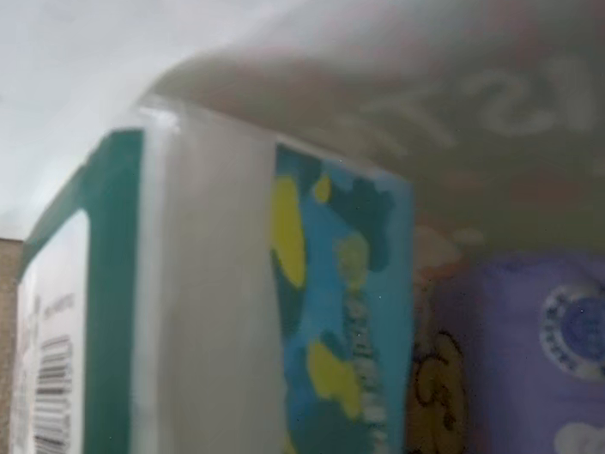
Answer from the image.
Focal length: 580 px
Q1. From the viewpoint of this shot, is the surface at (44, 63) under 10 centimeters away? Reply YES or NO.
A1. YES

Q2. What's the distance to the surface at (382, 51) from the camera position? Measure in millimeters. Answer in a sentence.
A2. The estimated depth of the surface at (382, 51) from the camera is 70 millimeters.

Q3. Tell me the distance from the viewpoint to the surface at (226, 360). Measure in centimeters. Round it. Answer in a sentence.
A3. The surface at (226, 360) sits 6 centimeters from the camera.

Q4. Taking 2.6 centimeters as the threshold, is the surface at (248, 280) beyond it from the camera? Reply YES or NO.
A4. YES

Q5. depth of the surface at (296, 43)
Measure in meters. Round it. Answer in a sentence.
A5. The distance from the camera to the surface at (296, 43) is 0.07 meters.

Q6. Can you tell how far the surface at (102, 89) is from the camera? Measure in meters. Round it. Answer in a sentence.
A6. The z-distance from the camera to the surface at (102, 89) is 0.08 meters.

